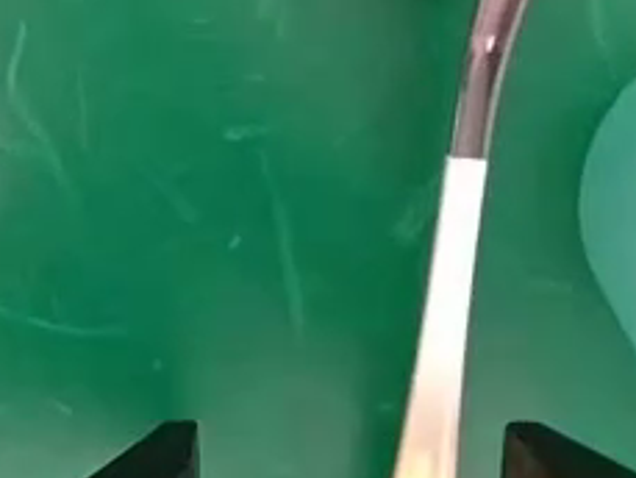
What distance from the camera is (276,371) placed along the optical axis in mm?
112

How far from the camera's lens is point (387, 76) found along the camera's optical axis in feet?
0.349

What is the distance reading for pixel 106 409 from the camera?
0.108 meters

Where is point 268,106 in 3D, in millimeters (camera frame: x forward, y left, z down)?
(104, 6, -15)

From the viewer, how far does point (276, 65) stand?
103 mm

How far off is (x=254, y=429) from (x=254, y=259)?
0.87 inches

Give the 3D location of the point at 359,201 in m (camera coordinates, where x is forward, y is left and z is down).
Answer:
(0.109, -0.005, -0.004)

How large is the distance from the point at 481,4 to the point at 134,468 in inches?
2.52

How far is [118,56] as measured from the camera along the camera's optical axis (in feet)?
0.327

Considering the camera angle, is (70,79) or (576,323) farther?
(576,323)

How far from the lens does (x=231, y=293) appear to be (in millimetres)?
109

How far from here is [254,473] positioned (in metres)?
0.114

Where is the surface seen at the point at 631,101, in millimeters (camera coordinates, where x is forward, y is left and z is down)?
(114, -38, -17)

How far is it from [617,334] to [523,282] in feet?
0.055

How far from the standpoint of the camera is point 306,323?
11.1 cm

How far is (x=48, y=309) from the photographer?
0.104 m

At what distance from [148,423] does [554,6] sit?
7.0 cm

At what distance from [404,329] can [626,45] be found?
0.044 meters

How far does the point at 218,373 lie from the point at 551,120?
0.051m
